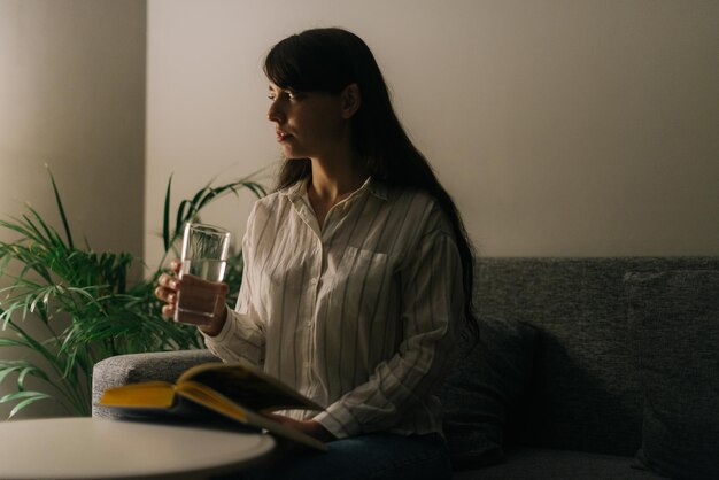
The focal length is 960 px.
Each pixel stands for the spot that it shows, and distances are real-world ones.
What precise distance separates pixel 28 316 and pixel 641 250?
1.73 metres

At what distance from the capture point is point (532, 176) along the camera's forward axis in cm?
233

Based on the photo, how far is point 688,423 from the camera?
68.8 inches

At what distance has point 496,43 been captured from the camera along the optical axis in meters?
2.40

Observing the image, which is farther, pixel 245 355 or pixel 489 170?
pixel 489 170

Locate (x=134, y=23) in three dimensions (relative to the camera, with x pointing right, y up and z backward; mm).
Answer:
(-751, 725, -3197)

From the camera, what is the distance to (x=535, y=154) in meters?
2.33

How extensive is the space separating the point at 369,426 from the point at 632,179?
1.00 m

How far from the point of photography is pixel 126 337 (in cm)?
252

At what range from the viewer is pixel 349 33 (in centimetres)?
169

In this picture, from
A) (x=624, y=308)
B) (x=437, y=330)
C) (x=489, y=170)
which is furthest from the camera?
(x=489, y=170)

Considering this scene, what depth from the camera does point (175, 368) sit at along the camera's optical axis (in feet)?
6.18

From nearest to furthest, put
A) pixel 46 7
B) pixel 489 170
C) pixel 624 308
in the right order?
pixel 624 308
pixel 489 170
pixel 46 7

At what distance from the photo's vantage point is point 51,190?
2.85 m

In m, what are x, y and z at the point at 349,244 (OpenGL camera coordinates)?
(-0.02, -0.01, -1.67)

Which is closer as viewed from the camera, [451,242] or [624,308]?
[451,242]

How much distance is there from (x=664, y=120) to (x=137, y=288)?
63.5 inches

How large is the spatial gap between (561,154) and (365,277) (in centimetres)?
87

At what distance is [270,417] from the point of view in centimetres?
129

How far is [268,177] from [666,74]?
123 cm

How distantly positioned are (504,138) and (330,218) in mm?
820

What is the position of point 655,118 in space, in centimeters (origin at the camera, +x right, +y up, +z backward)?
(67, 27, -216)

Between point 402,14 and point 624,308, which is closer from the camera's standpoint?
point 624,308
